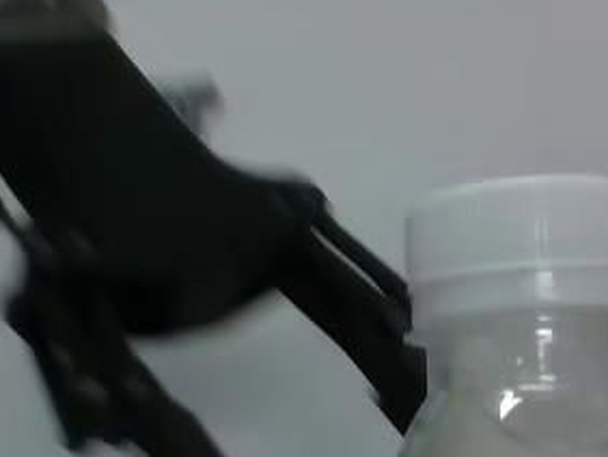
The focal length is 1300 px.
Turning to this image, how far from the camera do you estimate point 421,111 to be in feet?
2.327

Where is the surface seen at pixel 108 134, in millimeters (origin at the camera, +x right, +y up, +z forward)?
(-51, 24, 338)

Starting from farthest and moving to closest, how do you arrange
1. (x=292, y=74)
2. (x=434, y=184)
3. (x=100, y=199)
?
(x=292, y=74), (x=434, y=184), (x=100, y=199)

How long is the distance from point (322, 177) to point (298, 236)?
318 mm

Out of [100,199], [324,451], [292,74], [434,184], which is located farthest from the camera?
[292,74]

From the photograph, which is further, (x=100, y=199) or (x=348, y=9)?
(x=348, y=9)

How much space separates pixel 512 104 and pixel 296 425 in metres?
0.275

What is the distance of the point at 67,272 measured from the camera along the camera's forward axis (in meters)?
0.326

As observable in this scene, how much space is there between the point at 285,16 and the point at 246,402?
1.140 feet

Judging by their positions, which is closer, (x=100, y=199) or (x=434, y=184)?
(x=100, y=199)

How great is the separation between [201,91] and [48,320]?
0.412 metres

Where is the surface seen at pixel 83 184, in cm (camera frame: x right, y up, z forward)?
(-5.6, 1.1, 33.2)

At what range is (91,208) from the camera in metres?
0.329

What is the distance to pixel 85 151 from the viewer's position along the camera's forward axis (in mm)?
335

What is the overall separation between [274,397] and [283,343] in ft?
0.113

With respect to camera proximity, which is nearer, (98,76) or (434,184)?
(98,76)

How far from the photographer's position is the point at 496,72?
0.744 m

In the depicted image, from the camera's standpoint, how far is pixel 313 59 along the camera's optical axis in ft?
2.494

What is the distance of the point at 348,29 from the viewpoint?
0.790 metres

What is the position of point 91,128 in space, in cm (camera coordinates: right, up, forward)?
(-5.5, 2.6, 33.8)

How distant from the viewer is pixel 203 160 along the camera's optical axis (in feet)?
1.124

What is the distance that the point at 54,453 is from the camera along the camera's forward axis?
49.7 cm

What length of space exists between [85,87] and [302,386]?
219 millimetres
